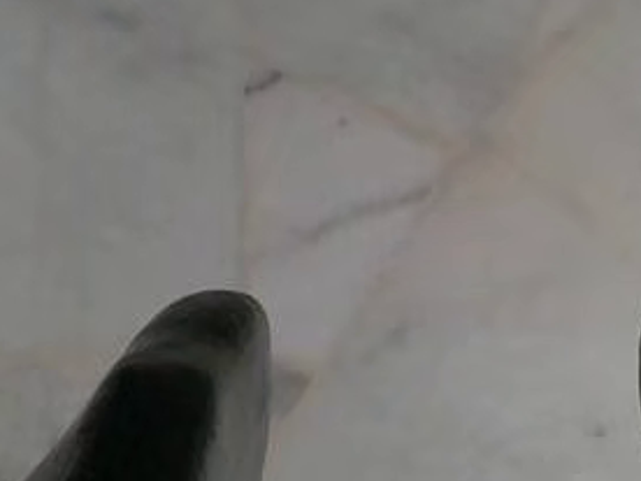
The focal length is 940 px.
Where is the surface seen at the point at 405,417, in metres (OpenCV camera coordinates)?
(0.059, 0.126, 0.670)

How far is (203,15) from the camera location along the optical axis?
2.433 feet

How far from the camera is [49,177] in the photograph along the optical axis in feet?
2.37

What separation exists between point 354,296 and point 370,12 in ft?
0.72

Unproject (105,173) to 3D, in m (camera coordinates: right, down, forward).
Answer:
(-0.166, -0.051, 0.720)

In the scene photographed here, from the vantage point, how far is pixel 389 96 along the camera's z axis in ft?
2.35

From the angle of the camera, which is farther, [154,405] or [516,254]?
[516,254]

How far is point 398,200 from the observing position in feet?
2.30

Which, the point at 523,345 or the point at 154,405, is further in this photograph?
the point at 523,345

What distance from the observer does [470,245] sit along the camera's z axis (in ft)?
2.27

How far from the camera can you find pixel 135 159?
0.72m

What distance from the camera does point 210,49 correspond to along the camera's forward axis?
28.91 inches

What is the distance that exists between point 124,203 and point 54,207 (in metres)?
0.05

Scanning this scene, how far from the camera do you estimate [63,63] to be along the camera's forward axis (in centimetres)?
74.1

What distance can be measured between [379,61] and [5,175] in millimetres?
300

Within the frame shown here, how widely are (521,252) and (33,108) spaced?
1.277 feet

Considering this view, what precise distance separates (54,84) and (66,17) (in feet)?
0.19

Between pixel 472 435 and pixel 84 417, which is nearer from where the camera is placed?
pixel 84 417

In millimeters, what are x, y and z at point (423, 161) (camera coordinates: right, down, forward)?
(75, -59, 706)

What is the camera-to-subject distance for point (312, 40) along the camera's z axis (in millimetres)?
730

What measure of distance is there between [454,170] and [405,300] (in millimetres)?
104
